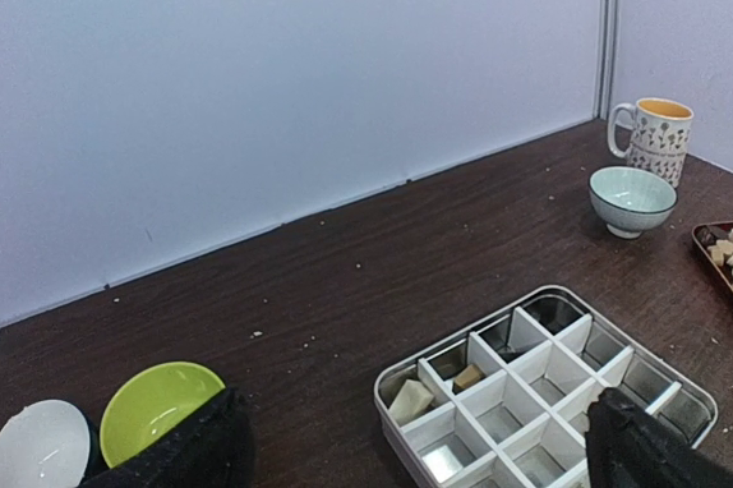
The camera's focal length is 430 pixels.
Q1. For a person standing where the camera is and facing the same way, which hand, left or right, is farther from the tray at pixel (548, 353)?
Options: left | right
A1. left

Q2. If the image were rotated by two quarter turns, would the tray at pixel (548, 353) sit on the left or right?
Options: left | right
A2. left

